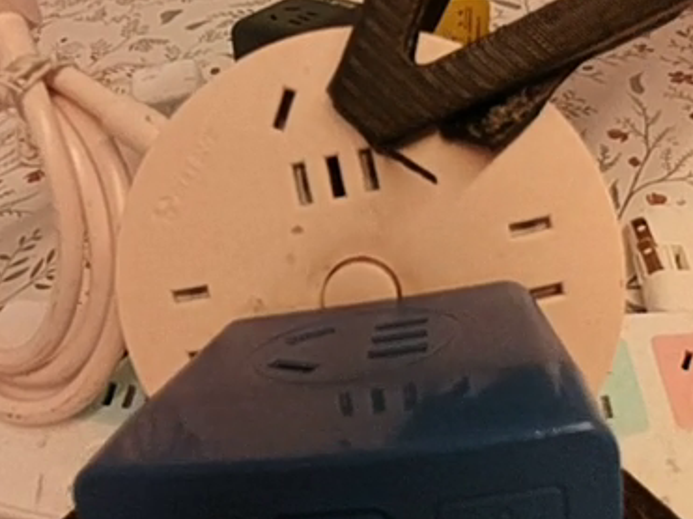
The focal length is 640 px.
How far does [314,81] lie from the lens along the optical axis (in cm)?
11.2

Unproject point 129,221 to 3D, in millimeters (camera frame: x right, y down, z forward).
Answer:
(-43, -7, 121)

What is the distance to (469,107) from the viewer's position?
0.104 meters

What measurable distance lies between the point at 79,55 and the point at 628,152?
14.80 inches

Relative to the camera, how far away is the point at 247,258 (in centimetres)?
11.8

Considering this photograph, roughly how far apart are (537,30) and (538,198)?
3.0 centimetres

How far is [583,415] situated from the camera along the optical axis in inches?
2.23

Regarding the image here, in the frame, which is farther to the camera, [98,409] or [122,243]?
[98,409]

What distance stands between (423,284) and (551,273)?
0.024 m

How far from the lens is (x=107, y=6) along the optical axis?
0.503 meters

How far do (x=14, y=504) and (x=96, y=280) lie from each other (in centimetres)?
6.6

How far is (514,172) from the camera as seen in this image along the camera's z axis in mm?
110

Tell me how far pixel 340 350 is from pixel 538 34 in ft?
0.196

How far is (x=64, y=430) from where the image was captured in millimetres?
162

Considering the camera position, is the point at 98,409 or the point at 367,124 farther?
the point at 98,409

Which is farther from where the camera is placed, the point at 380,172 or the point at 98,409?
the point at 98,409

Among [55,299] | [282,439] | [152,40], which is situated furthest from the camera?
[152,40]

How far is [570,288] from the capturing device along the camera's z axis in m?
0.112

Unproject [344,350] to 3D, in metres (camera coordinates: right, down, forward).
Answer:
(0.000, 0.013, 0.090)

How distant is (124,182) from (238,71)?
4.3cm

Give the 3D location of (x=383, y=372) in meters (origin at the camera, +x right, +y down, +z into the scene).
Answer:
(0.005, 0.014, 0.078)

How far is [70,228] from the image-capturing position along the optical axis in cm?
13.8

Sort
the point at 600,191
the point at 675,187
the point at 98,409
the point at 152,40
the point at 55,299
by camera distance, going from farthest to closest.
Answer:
the point at 152,40
the point at 675,187
the point at 98,409
the point at 55,299
the point at 600,191
